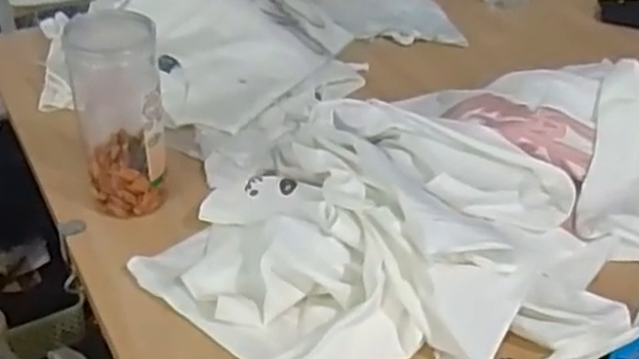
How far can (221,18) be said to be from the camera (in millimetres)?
1008

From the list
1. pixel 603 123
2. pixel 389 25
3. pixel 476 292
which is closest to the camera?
pixel 476 292

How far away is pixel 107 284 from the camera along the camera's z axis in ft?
2.26

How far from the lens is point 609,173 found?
2.658ft

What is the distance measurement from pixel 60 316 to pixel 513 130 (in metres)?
0.67

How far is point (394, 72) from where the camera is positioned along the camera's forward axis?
3.515ft

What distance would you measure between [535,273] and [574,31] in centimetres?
63.4

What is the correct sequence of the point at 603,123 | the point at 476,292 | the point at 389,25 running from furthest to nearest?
the point at 389,25 → the point at 603,123 → the point at 476,292

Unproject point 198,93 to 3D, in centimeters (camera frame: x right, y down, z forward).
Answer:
(-15.0, -10.6, 93.4)

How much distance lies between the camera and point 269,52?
3.260 ft

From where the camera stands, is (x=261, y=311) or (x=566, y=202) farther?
(x=566, y=202)

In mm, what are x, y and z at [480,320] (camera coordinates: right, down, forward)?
(132, 116, 618)

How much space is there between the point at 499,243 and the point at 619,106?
27.7cm

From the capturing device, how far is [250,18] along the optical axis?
1017mm

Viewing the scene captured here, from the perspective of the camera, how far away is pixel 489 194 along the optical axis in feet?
2.36

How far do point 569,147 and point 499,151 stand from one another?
3.20 inches

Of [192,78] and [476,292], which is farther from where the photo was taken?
[192,78]

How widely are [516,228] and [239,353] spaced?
0.29m

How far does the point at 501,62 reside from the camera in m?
1.11

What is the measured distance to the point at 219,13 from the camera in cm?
101.2

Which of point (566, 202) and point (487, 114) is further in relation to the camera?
point (487, 114)

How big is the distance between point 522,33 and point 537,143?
17.81 inches

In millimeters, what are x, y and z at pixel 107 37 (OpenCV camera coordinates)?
(-193, -128, 686)
